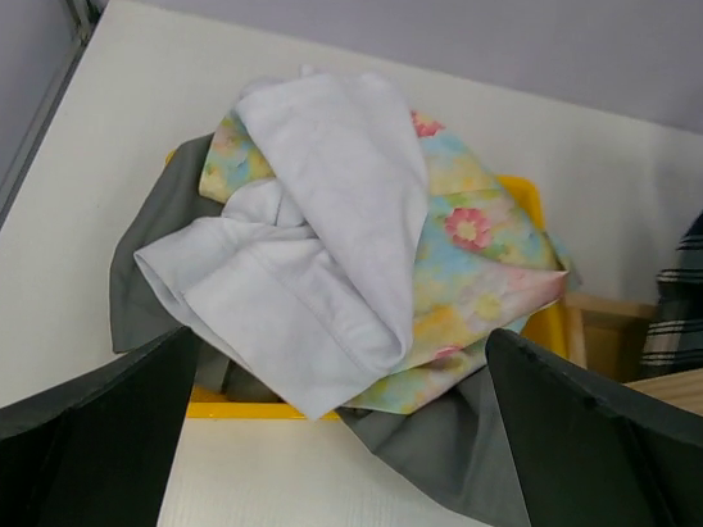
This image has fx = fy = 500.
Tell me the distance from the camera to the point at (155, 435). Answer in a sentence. The point at (155, 435) lies at roughly 11.6 cm from the camera.
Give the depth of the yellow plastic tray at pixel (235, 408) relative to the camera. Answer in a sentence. The yellow plastic tray at pixel (235, 408) has a depth from the camera of 38.7 cm.
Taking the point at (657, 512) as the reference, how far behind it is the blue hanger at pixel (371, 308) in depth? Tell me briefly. I can't see the blue hanger here.
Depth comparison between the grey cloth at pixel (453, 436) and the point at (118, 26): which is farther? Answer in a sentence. Checking the grey cloth at pixel (453, 436) against the point at (118, 26), the farther from the camera turns out to be the point at (118, 26).
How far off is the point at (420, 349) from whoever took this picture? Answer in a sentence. The point at (420, 349) lies at roughly 39.9 cm from the camera.
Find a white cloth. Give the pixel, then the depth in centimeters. (312, 244), 40.3 cm
